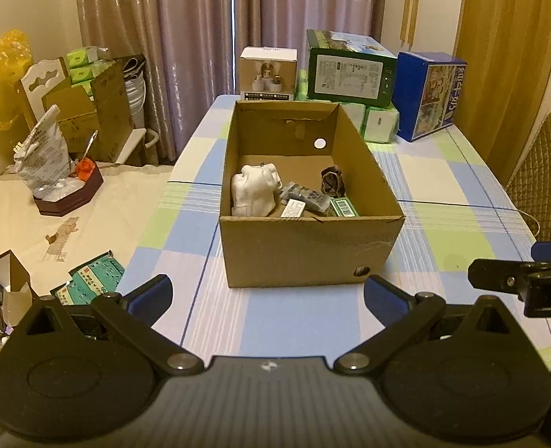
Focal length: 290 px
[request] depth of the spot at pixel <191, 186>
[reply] The spot at pixel <191, 186> sits about 54.6 cm away.
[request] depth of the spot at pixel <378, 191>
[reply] The spot at pixel <378, 191> sits about 38.9 cm away.
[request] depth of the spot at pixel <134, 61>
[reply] The spot at pixel <134, 61> sits about 127.5 cm away.
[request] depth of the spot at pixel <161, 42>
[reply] The spot at pixel <161, 42> sits about 136.3 cm away.
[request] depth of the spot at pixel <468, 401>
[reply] The spot at pixel <468, 401> sits about 4.2 cm away.
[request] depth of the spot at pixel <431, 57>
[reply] The spot at pixel <431, 57> sits about 59.3 cm away.
